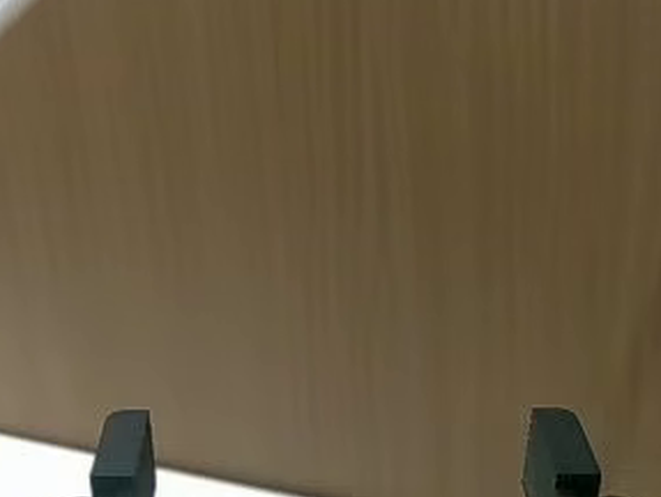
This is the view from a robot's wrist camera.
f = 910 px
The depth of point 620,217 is 402 mm.
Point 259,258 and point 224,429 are 114 mm apart.
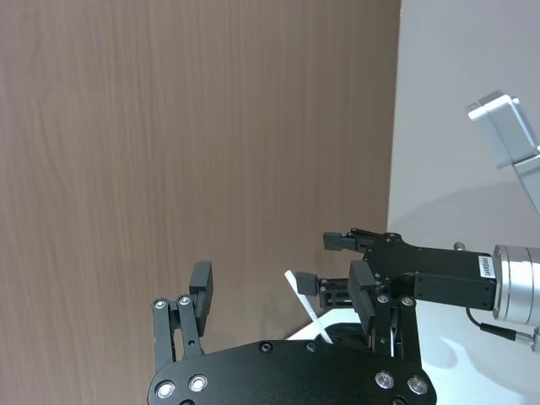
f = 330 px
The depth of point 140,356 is 378 mm.
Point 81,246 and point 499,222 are 713 mm apart.
